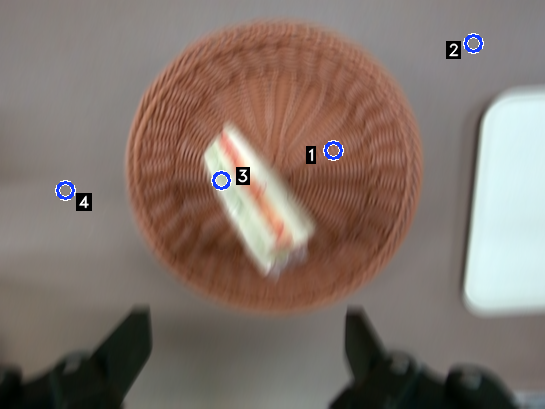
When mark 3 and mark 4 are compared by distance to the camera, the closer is mark 3.
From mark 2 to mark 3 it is 29.5 cm.
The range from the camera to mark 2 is 34.0 cm.
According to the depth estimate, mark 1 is 35.4 cm from the camera.
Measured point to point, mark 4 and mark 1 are 31.2 cm apart.
